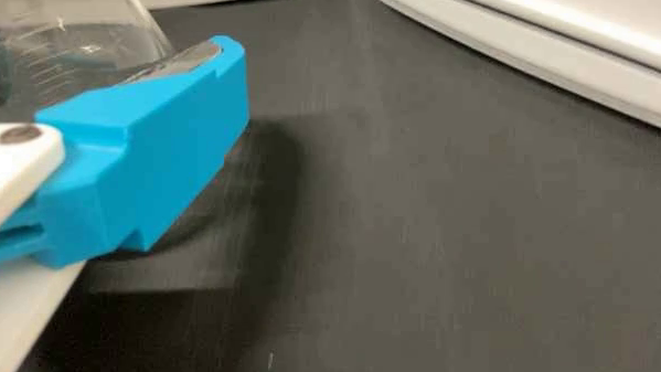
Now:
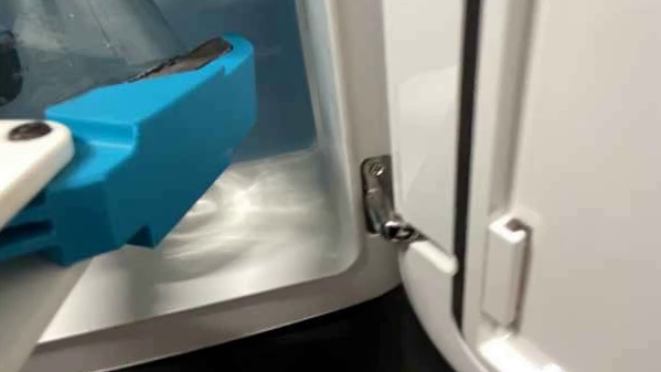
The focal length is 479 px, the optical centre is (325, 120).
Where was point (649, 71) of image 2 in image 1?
out of view
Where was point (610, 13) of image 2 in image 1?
out of view
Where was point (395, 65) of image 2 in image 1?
out of view
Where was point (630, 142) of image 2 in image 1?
out of view
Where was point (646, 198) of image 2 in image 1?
out of view
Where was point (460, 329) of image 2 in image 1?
out of view
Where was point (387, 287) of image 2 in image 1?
out of view
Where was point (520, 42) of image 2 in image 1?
out of view
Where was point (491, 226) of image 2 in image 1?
out of view
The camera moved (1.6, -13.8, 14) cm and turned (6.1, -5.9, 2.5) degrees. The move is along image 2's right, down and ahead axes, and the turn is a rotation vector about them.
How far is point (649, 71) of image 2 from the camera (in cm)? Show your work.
Match in image 1: out of view, so can't triangulate
Depth ~ 8.5 cm
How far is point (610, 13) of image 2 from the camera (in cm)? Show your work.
Match in image 1: out of view, so can't triangulate
Depth ~ 8.6 cm
